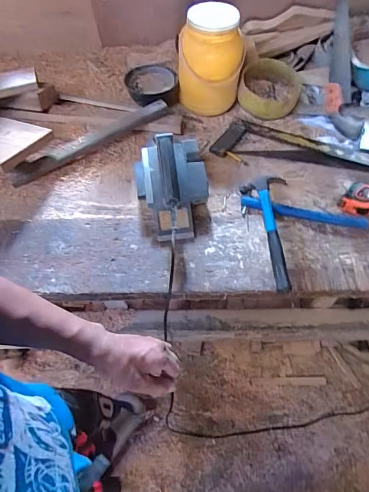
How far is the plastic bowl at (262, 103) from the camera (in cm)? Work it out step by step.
Opposite edges: (238, 88), (301, 88)
True span ≈ 17.0 cm
Span in the image = 301 - 238 = 63 px
Focal length ≈ 360 px
Distance = focal length · true span / span in the image = 360 · 17.0 / 63 = 97.1 cm
